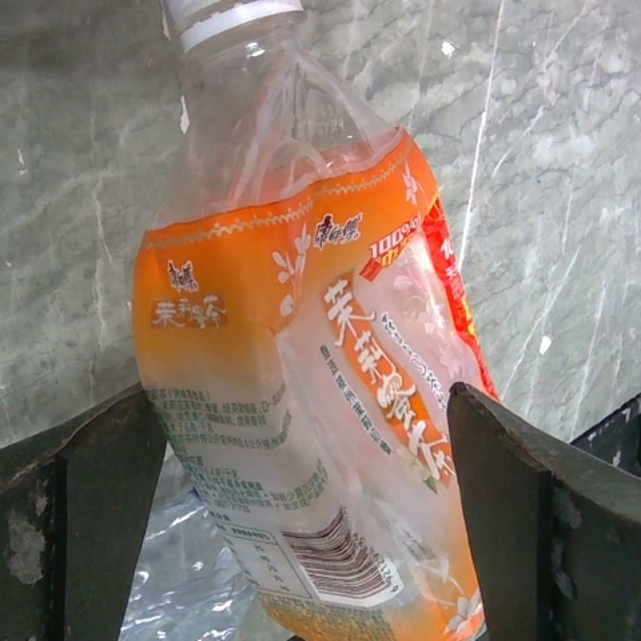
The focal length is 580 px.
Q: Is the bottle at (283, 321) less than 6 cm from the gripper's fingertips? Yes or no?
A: Yes
